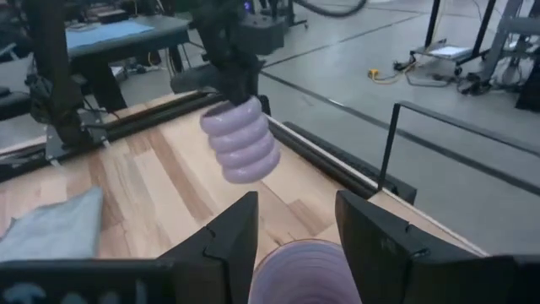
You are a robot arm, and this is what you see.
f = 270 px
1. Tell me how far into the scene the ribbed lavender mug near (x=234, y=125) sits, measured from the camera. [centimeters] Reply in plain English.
The image puts the ribbed lavender mug near (x=234, y=125) at a depth of 32.9 centimeters.
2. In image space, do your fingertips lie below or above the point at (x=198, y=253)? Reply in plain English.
In the frame, the fingertips are above the point at (x=198, y=253).
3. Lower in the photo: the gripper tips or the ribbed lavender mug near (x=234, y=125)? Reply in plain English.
The gripper tips are lower in the photo.
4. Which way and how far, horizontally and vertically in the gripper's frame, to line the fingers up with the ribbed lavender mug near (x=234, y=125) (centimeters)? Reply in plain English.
Aligning the claw with the ribbed lavender mug near (x=234, y=125) in the gripper's frame takes 5.4 centimeters left and 2.8 centimeters down.
